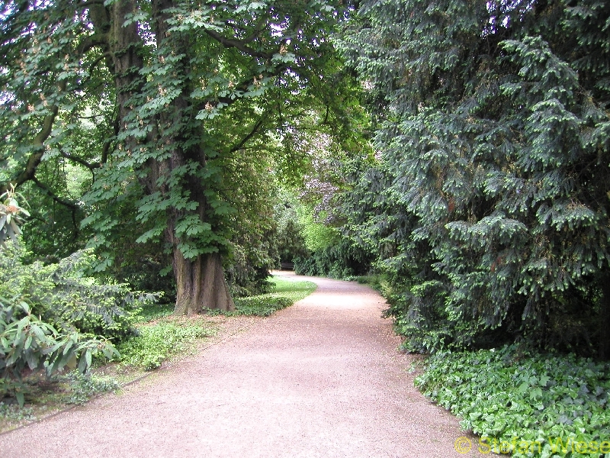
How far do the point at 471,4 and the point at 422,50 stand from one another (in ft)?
2.90

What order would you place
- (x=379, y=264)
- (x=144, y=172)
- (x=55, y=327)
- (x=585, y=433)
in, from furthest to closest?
(x=144, y=172) > (x=379, y=264) > (x=55, y=327) > (x=585, y=433)

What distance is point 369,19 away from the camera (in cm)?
858

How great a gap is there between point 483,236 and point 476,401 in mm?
1734

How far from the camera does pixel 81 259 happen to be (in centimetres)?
676

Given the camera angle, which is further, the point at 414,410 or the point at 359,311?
the point at 359,311

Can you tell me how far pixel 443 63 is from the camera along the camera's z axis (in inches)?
247

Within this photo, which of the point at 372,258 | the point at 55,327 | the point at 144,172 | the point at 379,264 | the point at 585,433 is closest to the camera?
the point at 585,433

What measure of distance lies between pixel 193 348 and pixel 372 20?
19.5 feet

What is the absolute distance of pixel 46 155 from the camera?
33.7 feet

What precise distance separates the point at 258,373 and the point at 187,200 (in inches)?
215

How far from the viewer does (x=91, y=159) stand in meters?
15.2

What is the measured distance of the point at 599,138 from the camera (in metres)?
4.12

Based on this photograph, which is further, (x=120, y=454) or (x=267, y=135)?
(x=267, y=135)

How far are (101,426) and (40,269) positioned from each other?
7.07ft

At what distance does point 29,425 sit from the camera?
4656 millimetres

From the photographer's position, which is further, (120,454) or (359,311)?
(359,311)

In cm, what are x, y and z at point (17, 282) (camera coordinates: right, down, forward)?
(-305, 57, 526)

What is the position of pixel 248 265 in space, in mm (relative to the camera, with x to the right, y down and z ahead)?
(-2108, 1362, 18641)

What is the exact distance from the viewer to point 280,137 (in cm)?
1374

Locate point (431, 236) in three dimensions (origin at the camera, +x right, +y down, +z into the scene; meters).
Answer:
(1.65, 0.09, 6.48)

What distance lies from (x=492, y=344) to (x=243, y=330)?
517 cm

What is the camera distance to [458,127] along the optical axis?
214 inches
